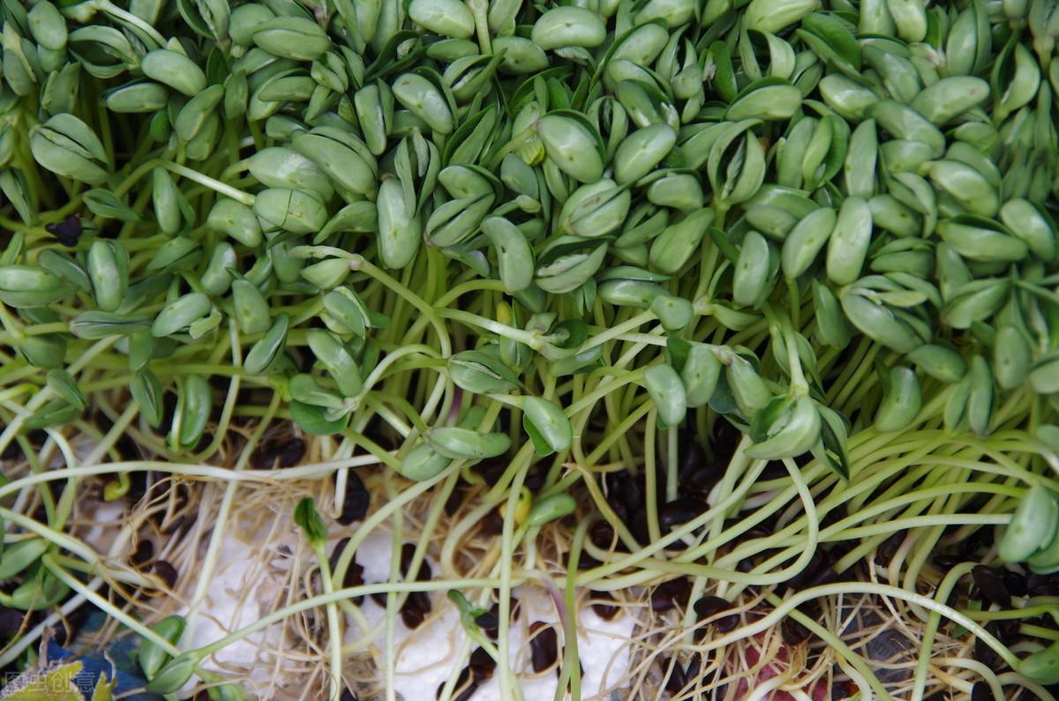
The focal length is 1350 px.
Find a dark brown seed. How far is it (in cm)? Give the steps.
Location: (349, 570)
Edge pixels: (337, 542), (361, 601)
Size in pixels = √((361 − 337)² + (601 − 542)²) = 64 px
True size ≈ 1.2 cm
Depth = focal length × true size / size in pixels = 1350 × 1.2 / 64 = 25.3 cm
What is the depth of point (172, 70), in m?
0.225
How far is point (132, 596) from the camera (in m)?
0.256
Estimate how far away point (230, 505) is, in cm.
25.3
